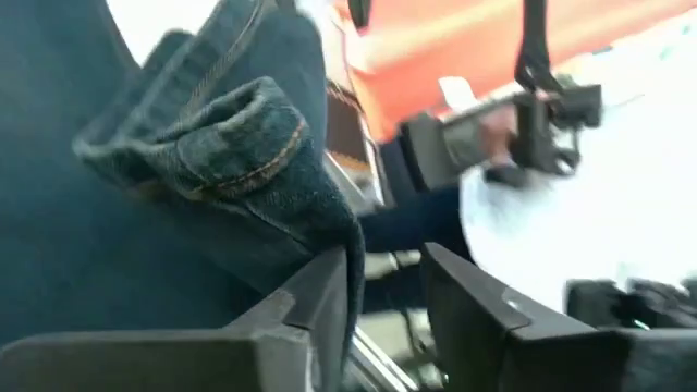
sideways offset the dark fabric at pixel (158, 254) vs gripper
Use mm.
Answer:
left: 136 mm
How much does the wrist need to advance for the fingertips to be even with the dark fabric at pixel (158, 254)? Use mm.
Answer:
105 mm
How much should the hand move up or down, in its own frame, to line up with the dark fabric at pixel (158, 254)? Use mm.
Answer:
down: 55 mm
